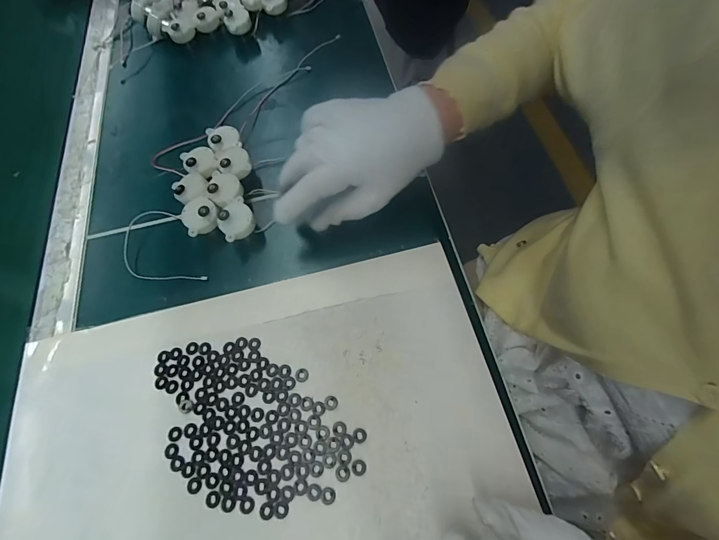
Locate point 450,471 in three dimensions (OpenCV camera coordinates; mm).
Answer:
(63, 140, 247)

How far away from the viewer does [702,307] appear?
0.196 meters

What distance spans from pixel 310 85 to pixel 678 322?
410 millimetres

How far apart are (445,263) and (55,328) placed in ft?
1.164

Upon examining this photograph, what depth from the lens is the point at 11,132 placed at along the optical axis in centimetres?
64.4

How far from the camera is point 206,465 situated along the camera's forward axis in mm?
264

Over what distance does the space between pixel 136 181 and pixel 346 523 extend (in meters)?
0.381

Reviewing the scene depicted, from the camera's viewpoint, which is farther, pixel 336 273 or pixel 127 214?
pixel 127 214

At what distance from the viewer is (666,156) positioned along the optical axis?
20.5 cm

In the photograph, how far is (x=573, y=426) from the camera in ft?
1.159

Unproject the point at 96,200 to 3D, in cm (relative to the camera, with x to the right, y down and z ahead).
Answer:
(-28.0, -7.4, 38.0)

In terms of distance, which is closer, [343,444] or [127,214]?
[343,444]

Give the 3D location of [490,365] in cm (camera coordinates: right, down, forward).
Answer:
(10.2, 7.5, 27.7)

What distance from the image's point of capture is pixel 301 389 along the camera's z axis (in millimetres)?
282

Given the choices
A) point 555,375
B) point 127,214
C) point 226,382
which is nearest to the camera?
point 226,382

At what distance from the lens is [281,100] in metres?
0.415

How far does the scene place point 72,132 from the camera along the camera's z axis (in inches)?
16.61

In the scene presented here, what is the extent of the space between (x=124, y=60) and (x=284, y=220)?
37.8 centimetres

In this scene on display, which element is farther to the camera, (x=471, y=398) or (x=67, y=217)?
(x=67, y=217)

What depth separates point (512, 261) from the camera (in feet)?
1.375

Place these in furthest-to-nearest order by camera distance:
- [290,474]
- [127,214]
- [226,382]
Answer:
[127,214] > [226,382] > [290,474]

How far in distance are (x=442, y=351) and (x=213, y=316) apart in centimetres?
19.8
